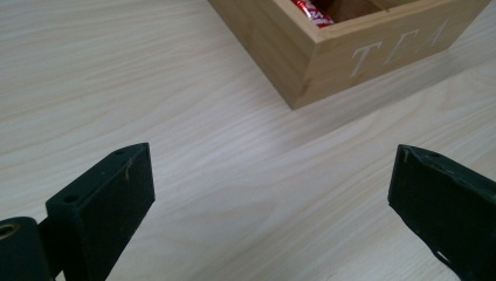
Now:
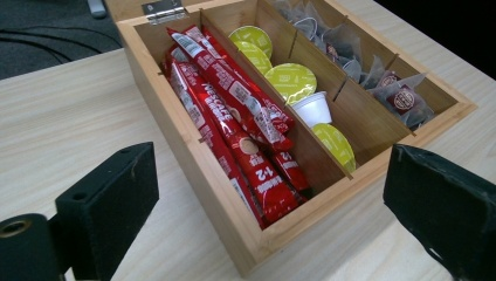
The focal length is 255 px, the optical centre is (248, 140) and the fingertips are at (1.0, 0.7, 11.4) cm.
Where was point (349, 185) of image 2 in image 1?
[385, 14]
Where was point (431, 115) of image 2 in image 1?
out of view
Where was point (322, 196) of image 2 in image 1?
[363, 18]
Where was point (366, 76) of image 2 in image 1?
out of view
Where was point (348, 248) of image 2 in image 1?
[379, 102]
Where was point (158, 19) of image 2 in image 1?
out of view
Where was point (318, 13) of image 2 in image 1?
out of view
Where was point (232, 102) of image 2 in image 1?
out of view
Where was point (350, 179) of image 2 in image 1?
[387, 12]
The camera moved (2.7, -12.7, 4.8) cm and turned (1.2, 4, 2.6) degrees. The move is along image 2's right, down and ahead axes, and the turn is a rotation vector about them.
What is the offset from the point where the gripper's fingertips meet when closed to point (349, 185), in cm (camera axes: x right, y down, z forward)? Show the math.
Match in image 1: (385, 14)
Lens distortion: small
Without the rotation = (385, 14) rotated by (-1.2, -4, -2.6) degrees = (356, 19)
Shift in y = 19 - 185 = -166 px
Pixels from centre = 19 - 140 = -121 px
Depth = (focal length * move down - pixels from centre * move ahead) / shift = (255 * (-12.7) - (-121) * 4.8) / (-166) = (-3238.5 - (-580.8)) / (-166) = -2657.7 / (-166) = 16.0 cm
Right of the camera = (x - centre x) * depth / focal length = (349 - 248) * 16.0 / 255 = 6.3 cm
Down from the camera = (y - centre y) * depth / focal length = (185 - 140) * 16.0 / 255 = 2.8 cm
From the fingertips = (right, down, depth) - fingertips = (6.3, 2.8, 16.0) - (1.0, 0.7, 11.4) = (5.3, 2.1, 4.6) cm
Would the fingertips close on that exact spot? no
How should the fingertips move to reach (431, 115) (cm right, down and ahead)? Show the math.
Match in image 1: out of view, so can't triangulate
Depth by eye: about 22.2 cm
Right of the camera: about 16.1 cm
Down from the camera: about -2.2 cm
From the fingertips = (right, down, depth) - fingertips = (16.1, -2.2, 22.2) - (1.0, 0.7, 11.4) = (15.1, -2.9, 10.8) cm
Would the fingertips close on that exact spot? no
